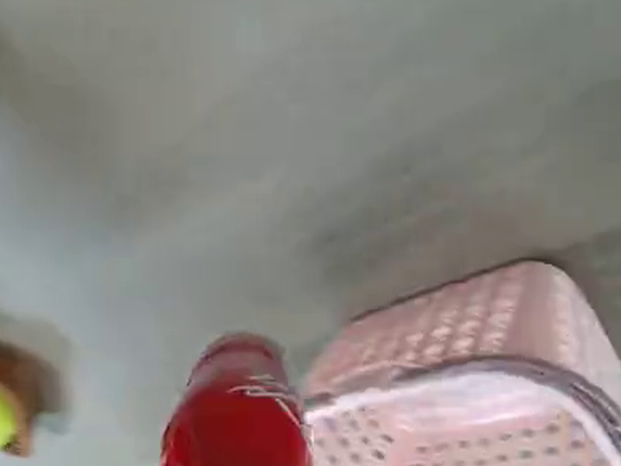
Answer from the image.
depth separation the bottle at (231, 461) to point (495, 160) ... 31.3 centimetres
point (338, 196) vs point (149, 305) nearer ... Point (338, 196)
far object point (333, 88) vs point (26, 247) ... Point (26, 247)
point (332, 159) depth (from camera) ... 51.7 centimetres
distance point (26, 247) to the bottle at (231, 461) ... 63.8 centimetres
